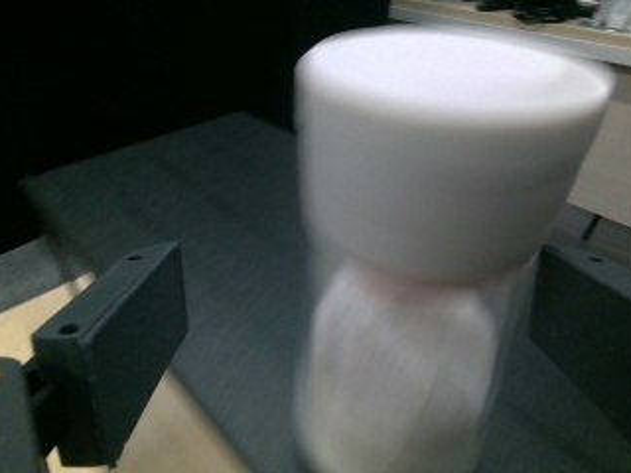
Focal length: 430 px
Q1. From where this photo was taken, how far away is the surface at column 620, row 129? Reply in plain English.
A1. The depth of the surface at column 620, row 129 is 129 centimetres.

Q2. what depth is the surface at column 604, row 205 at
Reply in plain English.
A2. In camera coordinates, the surface at column 604, row 205 has a depth of 140 centimetres.

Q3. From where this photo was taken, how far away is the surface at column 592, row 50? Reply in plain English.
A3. The image puts the surface at column 592, row 50 at a depth of 123 centimetres.

